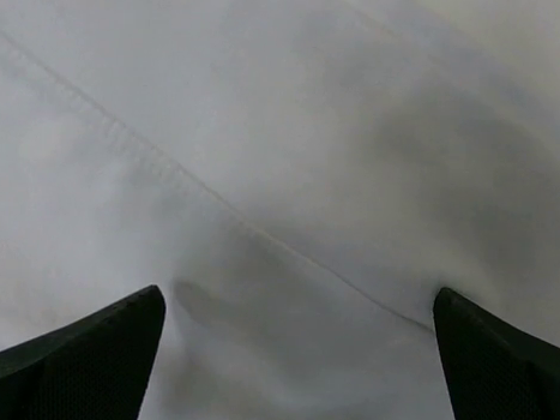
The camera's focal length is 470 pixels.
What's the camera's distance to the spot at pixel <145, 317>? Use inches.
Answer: 5.3
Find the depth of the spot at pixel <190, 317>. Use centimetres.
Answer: 16.2
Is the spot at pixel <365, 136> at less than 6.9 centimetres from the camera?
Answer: No.
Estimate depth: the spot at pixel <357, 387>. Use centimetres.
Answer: 16.0
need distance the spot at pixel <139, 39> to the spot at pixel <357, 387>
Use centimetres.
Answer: 13.1
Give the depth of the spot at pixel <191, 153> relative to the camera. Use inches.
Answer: 5.9
